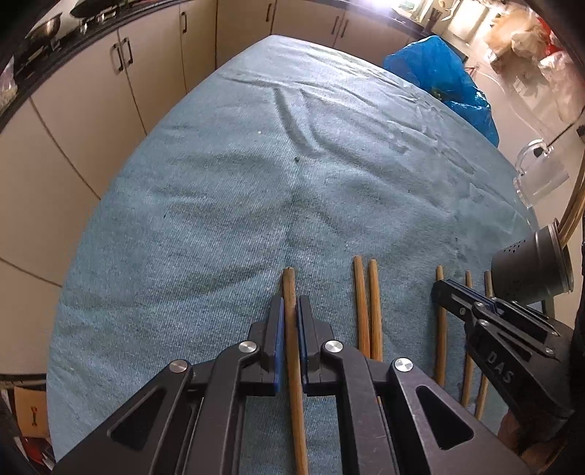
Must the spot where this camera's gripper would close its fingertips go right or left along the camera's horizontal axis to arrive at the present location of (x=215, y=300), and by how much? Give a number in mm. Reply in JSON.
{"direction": "left", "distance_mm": 43}

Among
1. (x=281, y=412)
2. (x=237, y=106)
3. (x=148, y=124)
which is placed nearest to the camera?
(x=281, y=412)

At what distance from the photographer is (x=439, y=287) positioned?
0.474ft

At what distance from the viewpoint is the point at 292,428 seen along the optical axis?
0.331ft

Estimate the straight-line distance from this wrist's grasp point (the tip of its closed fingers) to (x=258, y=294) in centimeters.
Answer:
2.0

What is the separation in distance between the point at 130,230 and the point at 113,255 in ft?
0.07

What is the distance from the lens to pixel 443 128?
0.866ft

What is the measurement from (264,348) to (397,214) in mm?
150

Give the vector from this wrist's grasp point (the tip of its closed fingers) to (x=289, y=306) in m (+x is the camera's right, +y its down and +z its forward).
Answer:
(0.000, 0.001, -0.005)

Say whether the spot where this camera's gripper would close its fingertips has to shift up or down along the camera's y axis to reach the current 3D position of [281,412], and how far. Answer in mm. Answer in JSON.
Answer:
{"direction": "down", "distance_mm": 63}

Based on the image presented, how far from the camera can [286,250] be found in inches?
5.58

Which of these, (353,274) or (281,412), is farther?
(353,274)

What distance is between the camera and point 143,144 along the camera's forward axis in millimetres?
148

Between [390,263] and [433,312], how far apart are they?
57 millimetres

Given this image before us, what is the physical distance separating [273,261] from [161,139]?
14.2 centimetres

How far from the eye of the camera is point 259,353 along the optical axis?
7.7 centimetres

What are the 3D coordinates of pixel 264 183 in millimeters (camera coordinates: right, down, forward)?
(-18, -44, 156)

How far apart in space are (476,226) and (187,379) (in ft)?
0.97

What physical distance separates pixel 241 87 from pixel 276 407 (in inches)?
11.20

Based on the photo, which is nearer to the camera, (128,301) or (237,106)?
(128,301)

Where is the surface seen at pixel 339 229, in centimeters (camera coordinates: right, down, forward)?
(3.4, -1.0, 15.4)

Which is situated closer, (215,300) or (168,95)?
(215,300)

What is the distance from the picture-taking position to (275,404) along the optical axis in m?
0.11

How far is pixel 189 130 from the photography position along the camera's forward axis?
16.2 cm

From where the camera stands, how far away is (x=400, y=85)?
29.0 cm

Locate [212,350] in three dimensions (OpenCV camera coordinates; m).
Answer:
(-0.043, 0.059, 0.111)

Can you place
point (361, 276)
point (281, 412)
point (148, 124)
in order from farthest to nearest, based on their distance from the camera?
1. point (148, 124)
2. point (361, 276)
3. point (281, 412)
